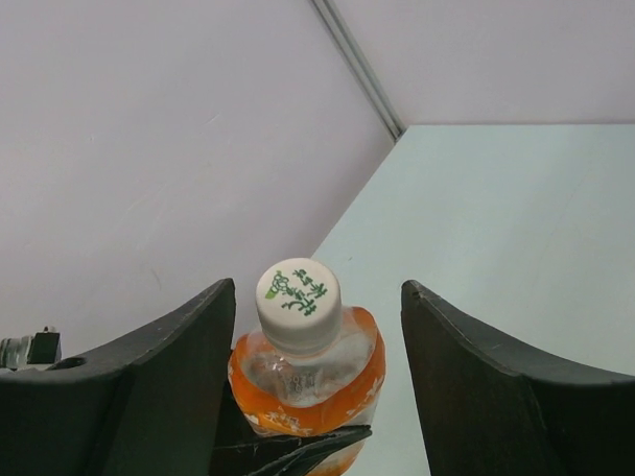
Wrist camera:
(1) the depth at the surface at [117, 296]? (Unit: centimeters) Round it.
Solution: 72 cm
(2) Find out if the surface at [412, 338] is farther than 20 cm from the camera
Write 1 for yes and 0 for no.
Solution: 0
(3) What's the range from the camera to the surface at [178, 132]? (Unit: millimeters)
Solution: 723 mm
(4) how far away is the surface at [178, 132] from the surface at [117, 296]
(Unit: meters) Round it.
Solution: 0.31 m
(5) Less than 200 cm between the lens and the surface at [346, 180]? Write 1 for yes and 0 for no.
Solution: 1
